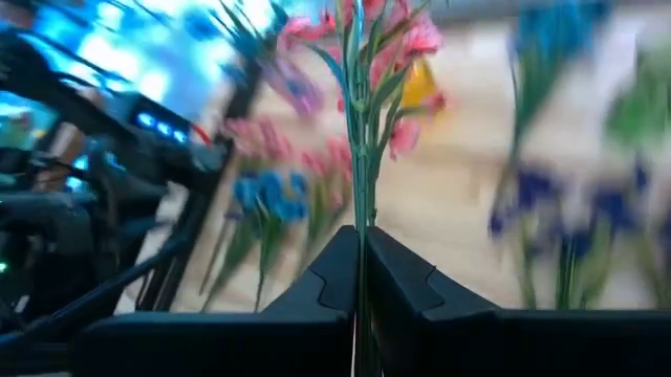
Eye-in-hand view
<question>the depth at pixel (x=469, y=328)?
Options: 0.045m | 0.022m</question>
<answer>0.045m</answer>
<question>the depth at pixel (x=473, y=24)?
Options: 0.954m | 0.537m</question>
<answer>0.537m</answer>
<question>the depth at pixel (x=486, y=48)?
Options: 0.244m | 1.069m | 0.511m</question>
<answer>0.511m</answer>
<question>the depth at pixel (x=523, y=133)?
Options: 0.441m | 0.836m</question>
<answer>0.441m</answer>
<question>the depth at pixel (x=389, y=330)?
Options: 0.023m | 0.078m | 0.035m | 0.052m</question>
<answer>0.078m</answer>
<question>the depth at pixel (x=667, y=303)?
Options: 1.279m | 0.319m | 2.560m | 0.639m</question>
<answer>0.319m</answer>
